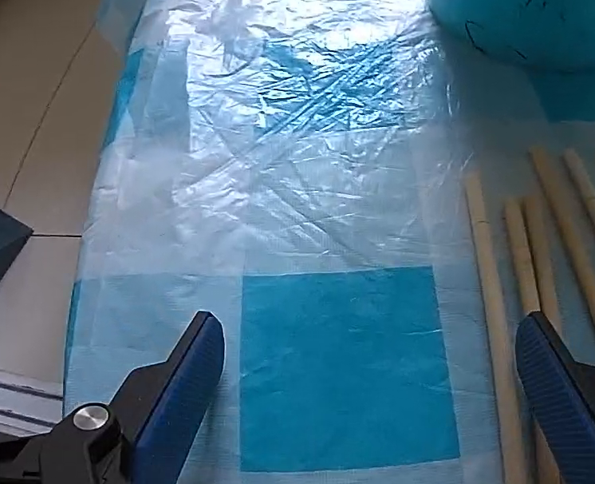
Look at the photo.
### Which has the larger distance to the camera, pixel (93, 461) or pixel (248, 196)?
Pixel (248, 196).

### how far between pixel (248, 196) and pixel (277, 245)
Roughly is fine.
Around 21 mm, point to point.

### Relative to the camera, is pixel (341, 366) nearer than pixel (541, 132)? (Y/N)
Y.

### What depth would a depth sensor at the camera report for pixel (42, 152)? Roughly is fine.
819 mm or so.

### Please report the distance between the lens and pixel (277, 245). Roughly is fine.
147 mm or so.

